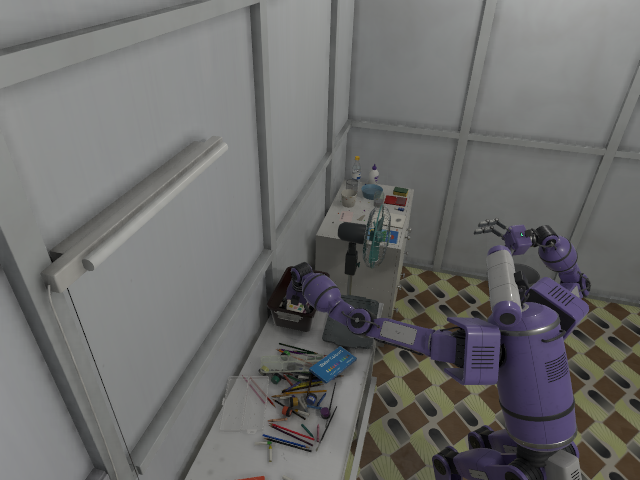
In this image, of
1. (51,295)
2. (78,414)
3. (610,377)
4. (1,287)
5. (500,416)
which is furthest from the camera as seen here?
(610,377)

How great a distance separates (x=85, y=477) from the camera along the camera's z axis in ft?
3.323

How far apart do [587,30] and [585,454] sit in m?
2.345

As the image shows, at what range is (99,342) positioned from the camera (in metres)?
0.983

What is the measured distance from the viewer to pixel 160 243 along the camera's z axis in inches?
45.38

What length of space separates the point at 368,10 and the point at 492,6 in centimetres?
72.8

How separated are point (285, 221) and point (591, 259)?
2492 mm

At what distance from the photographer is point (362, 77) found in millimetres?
3092

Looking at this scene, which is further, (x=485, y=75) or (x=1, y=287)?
(x=485, y=75)

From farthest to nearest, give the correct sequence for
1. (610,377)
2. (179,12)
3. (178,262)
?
(610,377)
(178,262)
(179,12)

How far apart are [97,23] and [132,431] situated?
0.944m

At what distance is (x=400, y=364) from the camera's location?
2935mm

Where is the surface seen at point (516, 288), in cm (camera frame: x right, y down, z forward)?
(60.3, 14.9, 141.1)

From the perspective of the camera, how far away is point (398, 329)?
155.9 cm

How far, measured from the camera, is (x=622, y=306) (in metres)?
3.438

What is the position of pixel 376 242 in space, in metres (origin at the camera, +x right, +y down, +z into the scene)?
(0.279, 0.012, 2.273)

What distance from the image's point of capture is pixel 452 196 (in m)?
3.345

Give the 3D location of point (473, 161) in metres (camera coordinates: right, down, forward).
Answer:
(1.068, -0.546, 3.203)

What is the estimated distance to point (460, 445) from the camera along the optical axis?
2.481 metres

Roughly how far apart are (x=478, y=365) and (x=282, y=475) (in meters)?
0.706

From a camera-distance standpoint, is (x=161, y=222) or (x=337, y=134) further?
(x=337, y=134)

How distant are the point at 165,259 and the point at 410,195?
2.223 meters

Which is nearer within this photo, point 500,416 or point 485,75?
point 500,416
